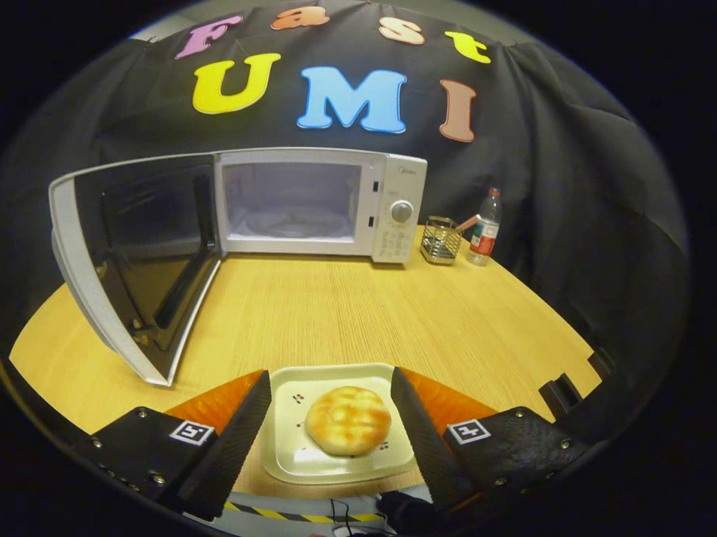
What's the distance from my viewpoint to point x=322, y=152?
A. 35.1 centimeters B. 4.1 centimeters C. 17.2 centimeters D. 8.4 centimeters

A

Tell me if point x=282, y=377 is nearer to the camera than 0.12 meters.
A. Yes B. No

B

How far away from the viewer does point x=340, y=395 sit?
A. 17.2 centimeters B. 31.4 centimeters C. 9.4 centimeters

A

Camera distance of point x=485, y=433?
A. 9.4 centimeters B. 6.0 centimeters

B

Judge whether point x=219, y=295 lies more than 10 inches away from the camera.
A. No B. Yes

B

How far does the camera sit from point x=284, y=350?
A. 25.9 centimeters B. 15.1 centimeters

A

